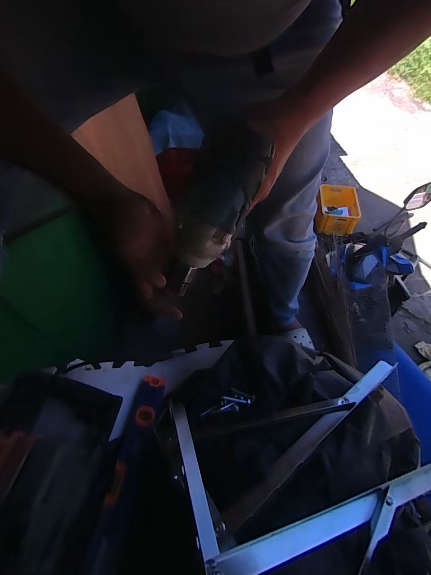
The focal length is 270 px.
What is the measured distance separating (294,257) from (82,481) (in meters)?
0.58

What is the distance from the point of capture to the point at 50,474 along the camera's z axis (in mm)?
416

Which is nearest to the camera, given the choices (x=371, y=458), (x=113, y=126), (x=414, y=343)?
(x=371, y=458)

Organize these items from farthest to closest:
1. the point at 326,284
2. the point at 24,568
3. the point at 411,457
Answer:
the point at 326,284 > the point at 411,457 > the point at 24,568

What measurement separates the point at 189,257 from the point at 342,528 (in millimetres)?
468

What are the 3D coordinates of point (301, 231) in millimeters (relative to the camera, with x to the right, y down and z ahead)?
(178, -118, 556)

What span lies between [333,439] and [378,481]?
108 mm

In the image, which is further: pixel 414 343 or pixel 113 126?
pixel 414 343

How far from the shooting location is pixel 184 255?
0.839 feet

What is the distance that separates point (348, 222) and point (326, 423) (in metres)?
2.52

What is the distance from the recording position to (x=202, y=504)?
38.4cm

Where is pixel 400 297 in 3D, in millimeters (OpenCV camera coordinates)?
(976, 51, 1430)

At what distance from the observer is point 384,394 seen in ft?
1.86

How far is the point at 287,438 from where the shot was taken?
480mm

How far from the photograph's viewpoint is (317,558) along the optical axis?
387 millimetres

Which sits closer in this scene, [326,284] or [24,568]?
[24,568]

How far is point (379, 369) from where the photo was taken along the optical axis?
0.56 metres

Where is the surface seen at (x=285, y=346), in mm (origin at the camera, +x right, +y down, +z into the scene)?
(146, 120, 562)

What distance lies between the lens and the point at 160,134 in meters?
2.33

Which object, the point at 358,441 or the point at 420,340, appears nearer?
the point at 358,441

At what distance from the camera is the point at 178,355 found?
0.65m

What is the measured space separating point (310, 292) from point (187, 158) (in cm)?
174.0

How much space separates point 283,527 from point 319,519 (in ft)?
0.20
